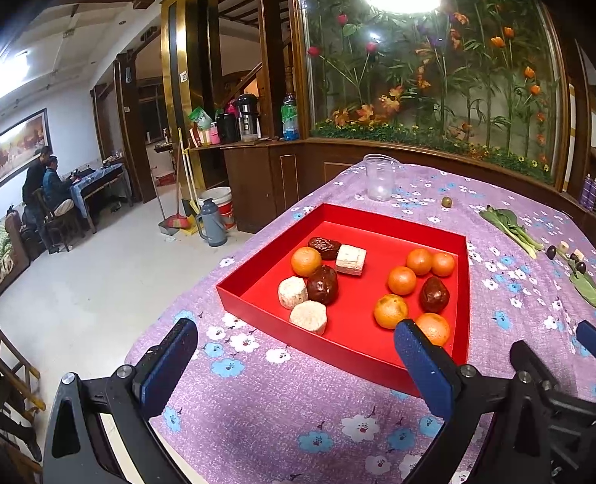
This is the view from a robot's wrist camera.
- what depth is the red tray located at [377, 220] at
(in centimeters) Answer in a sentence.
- From where the picture was taken, the red tray located at [377, 220] is about 33.8 cm away.
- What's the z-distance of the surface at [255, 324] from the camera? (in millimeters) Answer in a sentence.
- From the lens, the surface at [255, 324] is about 209 mm away.
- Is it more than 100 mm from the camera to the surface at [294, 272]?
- Yes.
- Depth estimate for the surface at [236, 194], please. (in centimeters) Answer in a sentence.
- The estimated depth of the surface at [236, 194] from the camera is 177.2 cm.
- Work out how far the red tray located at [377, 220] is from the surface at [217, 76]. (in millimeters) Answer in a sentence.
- In the real scene, the red tray located at [377, 220] and the surface at [217, 76] are separated by 2207 mm, point to point.
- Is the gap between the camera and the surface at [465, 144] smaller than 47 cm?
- No.
